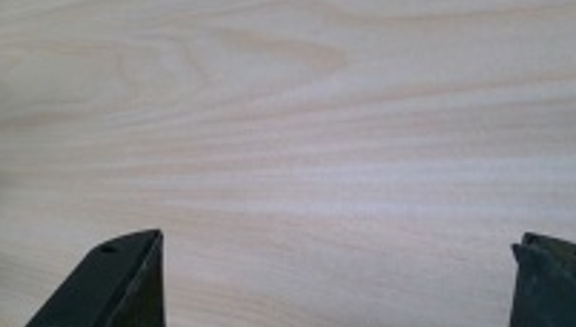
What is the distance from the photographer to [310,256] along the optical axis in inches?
6.20

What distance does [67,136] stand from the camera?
260 millimetres

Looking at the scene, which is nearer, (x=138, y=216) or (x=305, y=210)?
(x=305, y=210)

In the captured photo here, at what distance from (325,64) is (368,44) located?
0.014m

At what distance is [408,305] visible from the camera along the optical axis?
136 millimetres

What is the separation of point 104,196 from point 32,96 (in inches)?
3.98

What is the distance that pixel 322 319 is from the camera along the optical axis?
146 mm

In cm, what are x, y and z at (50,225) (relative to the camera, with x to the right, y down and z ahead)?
(-9.1, 2.4, 23.5)

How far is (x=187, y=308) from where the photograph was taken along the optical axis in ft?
0.568

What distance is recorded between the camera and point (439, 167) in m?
0.149

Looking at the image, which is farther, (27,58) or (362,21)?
(27,58)

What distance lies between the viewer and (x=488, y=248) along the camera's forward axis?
0.132m

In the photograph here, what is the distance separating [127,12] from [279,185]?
0.467 feet

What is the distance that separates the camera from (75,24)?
0.305 metres

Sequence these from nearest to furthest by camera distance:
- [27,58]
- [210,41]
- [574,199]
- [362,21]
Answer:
[574,199]
[362,21]
[210,41]
[27,58]

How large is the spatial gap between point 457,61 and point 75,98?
6.79 inches

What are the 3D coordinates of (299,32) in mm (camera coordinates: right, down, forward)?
(4, -41, 204)

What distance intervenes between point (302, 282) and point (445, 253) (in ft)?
0.123

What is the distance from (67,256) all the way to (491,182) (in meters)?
0.150

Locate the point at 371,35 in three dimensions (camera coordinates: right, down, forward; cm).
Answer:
(2.4, -3.6, 18.5)

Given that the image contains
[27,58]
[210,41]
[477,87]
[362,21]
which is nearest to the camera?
[477,87]

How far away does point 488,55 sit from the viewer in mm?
158

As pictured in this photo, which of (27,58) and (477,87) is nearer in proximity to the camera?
(477,87)
